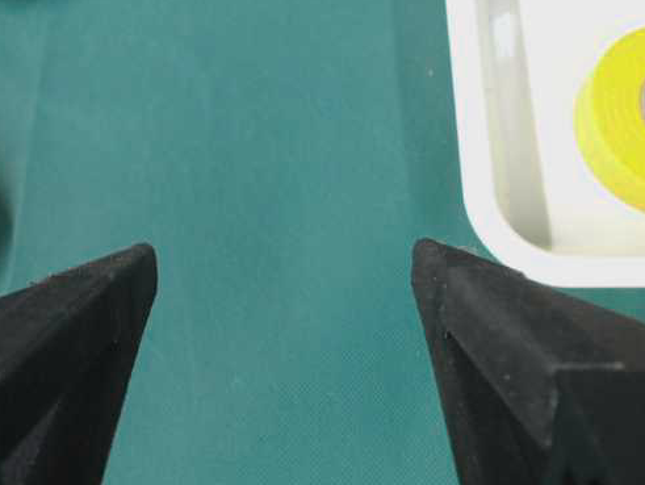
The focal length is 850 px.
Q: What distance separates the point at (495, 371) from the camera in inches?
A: Around 4.2 inches.
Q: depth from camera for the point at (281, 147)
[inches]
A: Around 12.8 inches.
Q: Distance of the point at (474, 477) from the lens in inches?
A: Around 4.8 inches.
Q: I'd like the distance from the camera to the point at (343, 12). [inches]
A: Around 13.7 inches.
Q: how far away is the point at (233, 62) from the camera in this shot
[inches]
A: Around 13.3 inches.
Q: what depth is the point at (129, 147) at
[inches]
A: Around 12.6 inches.
